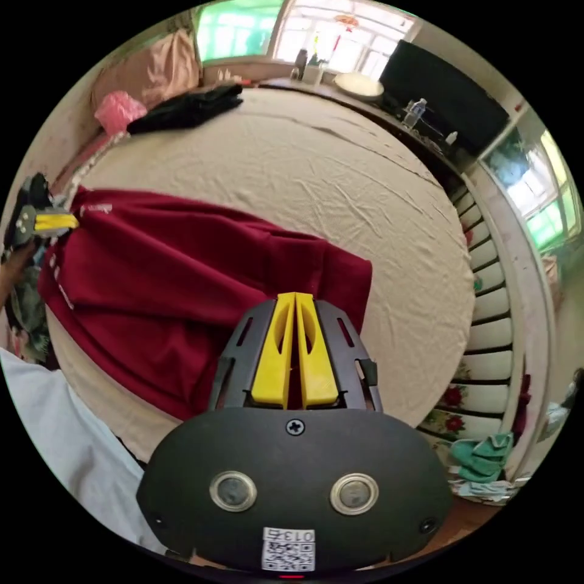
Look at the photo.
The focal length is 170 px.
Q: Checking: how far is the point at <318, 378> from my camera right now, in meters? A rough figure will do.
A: Looking through the camera, the point at <318, 378> is about 0.07 meters away.
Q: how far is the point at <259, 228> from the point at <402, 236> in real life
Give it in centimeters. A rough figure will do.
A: Measured in 3D, the distance from the point at <402, 236> to the point at <259, 228> is 24 centimeters.
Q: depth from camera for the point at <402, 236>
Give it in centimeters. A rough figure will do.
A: The point at <402, 236> has a depth from the camera of 25 centimeters.
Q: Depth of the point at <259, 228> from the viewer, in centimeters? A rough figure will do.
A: From the lens, the point at <259, 228> is about 19 centimeters away.
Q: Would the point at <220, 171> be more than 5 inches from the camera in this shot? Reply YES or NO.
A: YES.
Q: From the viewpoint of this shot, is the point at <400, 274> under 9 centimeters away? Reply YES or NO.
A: NO.
